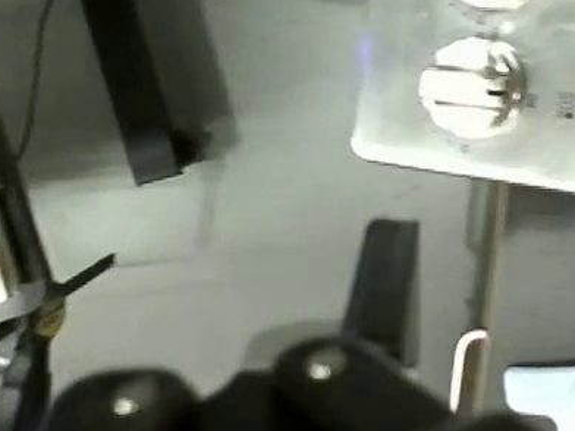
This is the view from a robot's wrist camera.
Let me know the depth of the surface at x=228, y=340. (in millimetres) 1674
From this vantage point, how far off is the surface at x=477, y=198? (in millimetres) 1575
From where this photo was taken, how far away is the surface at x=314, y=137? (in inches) 63.1
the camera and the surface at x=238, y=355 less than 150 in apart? yep
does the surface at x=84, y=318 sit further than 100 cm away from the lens yep
